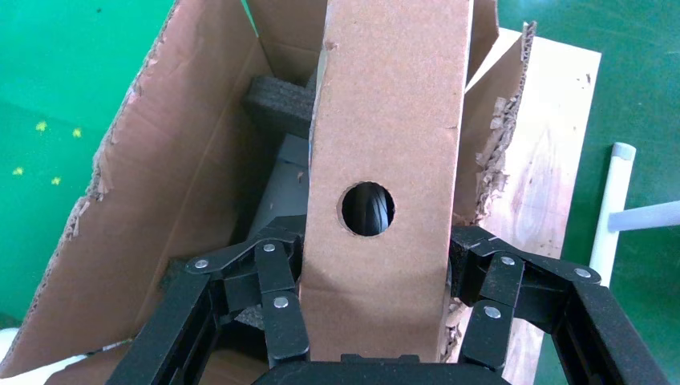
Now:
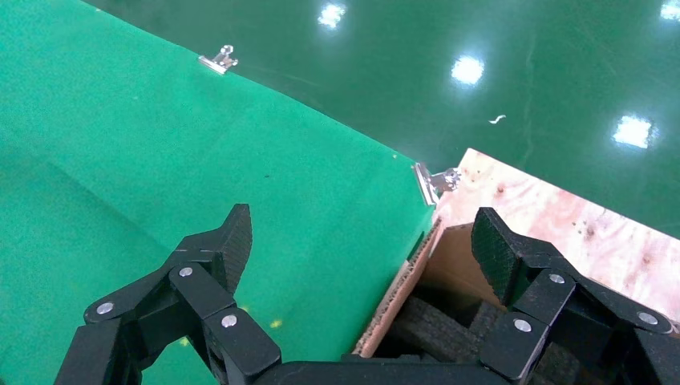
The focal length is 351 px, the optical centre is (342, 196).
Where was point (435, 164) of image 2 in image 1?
out of view
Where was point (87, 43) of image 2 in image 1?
out of view
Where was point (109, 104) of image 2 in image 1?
out of view
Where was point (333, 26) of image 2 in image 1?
out of view
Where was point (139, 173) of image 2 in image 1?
out of view
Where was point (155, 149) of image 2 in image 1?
out of view
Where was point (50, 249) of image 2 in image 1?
out of view
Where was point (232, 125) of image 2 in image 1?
out of view
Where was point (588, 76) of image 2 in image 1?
out of view
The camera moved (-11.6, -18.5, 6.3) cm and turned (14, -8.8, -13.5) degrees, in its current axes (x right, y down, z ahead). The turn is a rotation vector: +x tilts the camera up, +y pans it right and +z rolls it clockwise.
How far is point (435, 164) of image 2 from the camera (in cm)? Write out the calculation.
Same point in image 1: out of view, so can't triangulate
Estimated depth ≈ 54.1 cm
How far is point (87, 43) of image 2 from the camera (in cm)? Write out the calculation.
Same point in image 1: out of view, so can't triangulate
Estimated depth ≈ 74.1 cm
